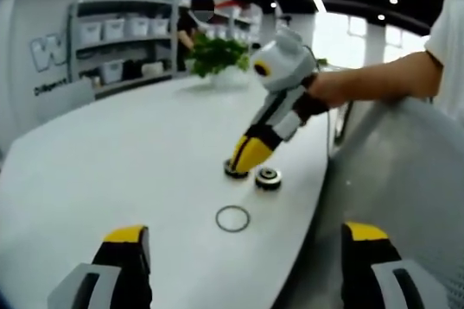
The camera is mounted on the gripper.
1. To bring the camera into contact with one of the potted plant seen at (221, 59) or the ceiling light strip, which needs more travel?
the ceiling light strip
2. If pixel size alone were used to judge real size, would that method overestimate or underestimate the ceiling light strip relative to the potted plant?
underestimate
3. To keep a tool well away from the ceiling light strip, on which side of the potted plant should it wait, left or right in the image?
left
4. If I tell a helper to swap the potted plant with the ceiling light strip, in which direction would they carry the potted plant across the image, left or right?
right
